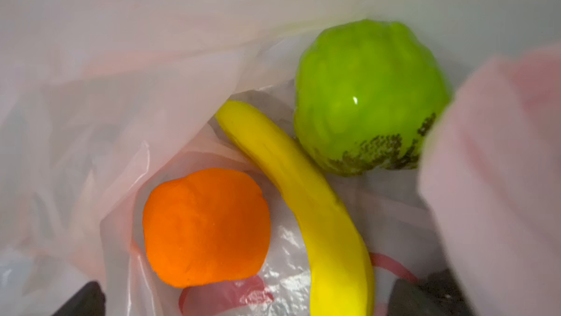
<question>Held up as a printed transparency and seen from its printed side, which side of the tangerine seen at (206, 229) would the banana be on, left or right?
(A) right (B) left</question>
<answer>A</answer>
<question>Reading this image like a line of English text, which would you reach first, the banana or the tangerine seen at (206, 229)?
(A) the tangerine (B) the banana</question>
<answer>A</answer>
